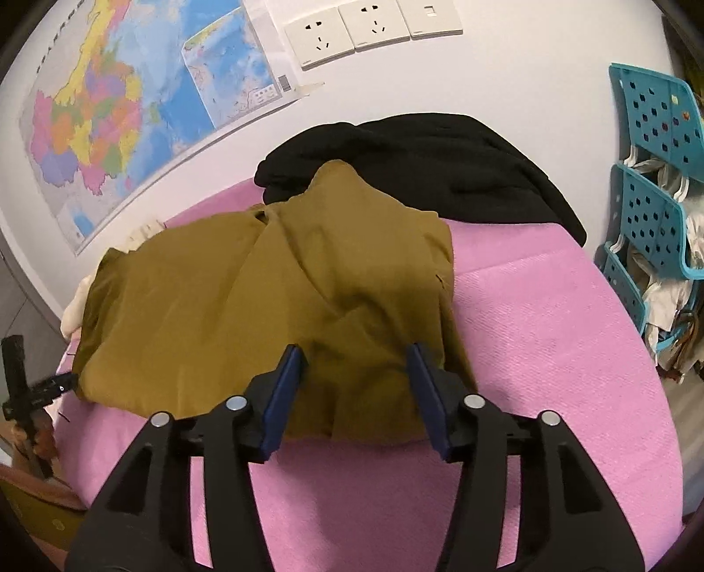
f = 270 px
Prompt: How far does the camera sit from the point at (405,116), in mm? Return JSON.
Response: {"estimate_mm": 345}

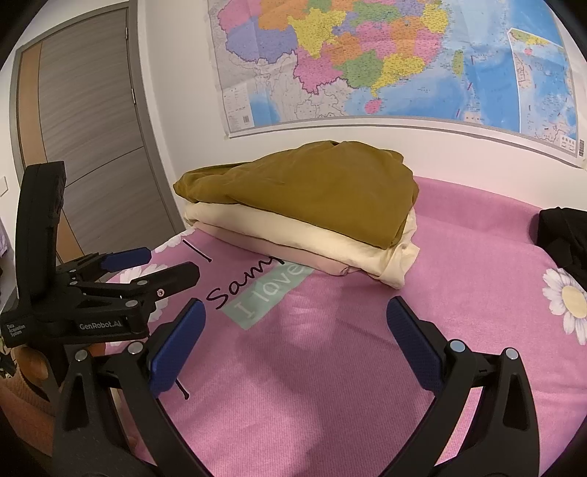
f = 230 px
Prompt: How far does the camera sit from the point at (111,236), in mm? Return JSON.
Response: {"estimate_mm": 1041}

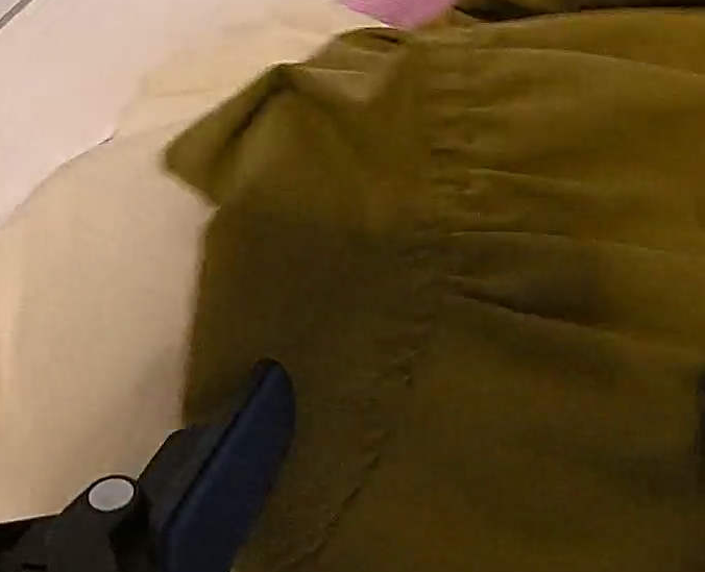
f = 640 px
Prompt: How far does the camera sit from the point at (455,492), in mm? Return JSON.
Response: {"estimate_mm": 118}

